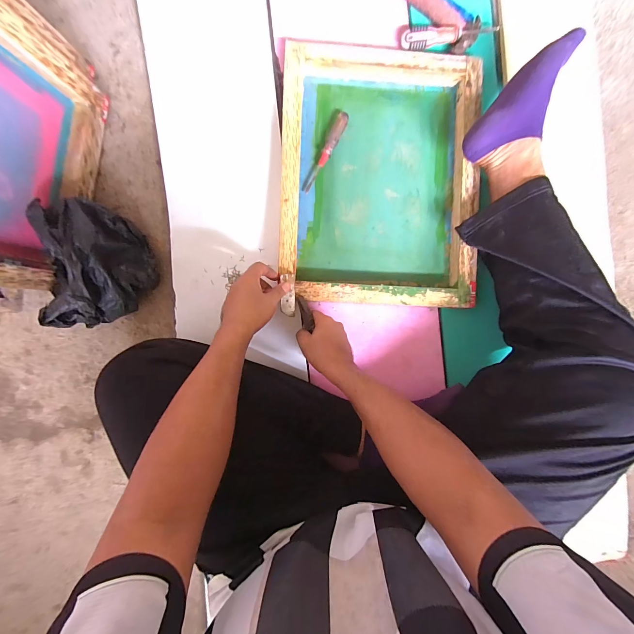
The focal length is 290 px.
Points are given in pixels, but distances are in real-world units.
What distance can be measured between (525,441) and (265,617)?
0.382 m

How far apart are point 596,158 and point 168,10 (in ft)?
2.935

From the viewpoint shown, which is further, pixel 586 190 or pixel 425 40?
pixel 586 190

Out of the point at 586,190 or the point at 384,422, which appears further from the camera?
the point at 586,190

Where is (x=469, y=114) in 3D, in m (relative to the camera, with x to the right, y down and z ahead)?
(0.286, -0.379, 0.549)

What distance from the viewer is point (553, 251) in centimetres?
46.2

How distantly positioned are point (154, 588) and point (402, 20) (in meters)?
0.914

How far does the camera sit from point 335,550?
33.2 cm

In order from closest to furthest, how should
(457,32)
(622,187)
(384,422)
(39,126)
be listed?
(384,422), (39,126), (457,32), (622,187)

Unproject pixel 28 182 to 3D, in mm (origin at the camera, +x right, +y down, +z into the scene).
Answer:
(-463, -215, 473)

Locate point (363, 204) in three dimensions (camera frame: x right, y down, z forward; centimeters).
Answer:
(9.2, -22.1, 58.1)

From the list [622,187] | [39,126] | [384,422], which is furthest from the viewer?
[622,187]

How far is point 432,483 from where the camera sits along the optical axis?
0.334 meters

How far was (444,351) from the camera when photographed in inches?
23.43

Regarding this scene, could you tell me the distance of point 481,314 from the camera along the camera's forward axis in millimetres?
556

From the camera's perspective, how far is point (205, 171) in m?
0.567

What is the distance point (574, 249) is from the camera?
18.24 inches

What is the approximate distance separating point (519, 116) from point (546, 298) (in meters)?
0.311

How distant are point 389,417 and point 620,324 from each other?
32.9cm

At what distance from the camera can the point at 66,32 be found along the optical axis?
54.1cm

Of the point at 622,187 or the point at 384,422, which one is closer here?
the point at 384,422

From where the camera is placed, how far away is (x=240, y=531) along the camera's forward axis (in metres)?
0.432

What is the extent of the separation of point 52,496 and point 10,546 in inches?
4.39
